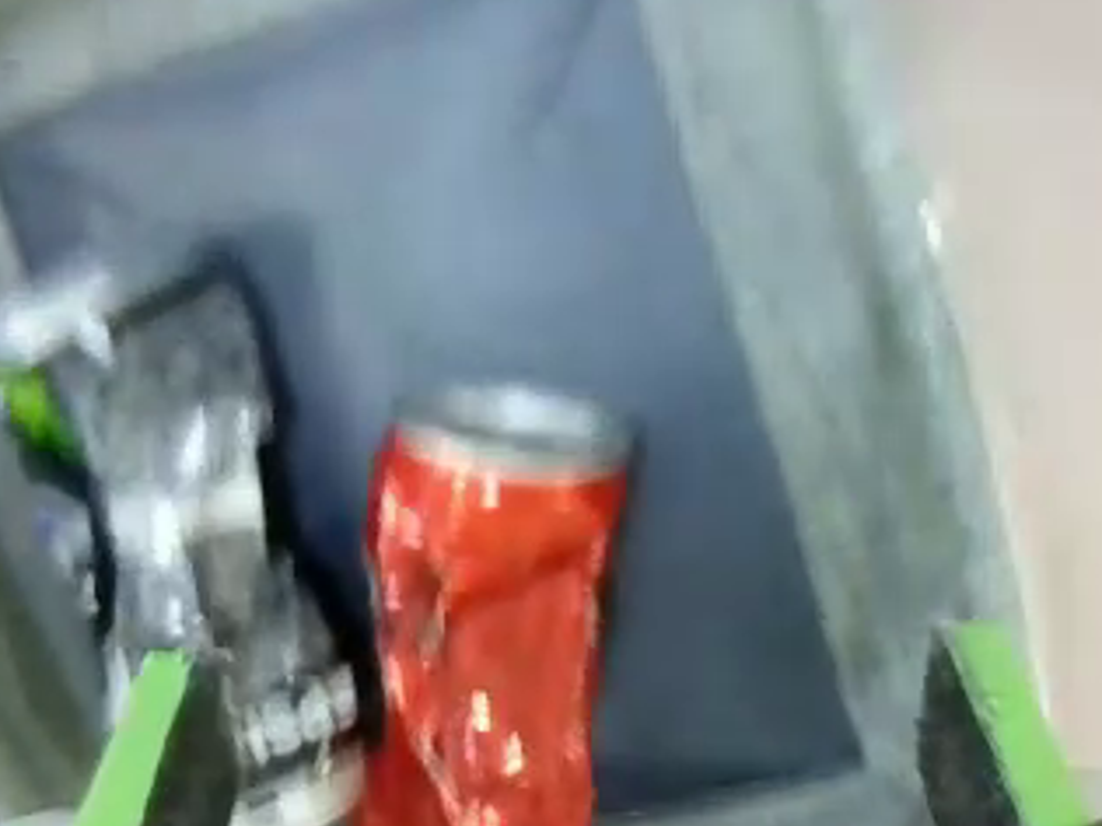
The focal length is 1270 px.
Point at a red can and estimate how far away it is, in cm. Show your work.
Pixel: (502, 484)
Opposite edges: (384, 661), (593, 683)
Span in the image = √((593 − 384)² + (683 − 661)²) = 210 px
Actual span ≈ 4.7 cm
Distance from the camera = focal length × actual span / span in the image = 1270 × 4.7 / 210 = 28.4 cm
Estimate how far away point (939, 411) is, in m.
0.204
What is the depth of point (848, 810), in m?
0.291
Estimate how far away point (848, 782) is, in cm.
29.2
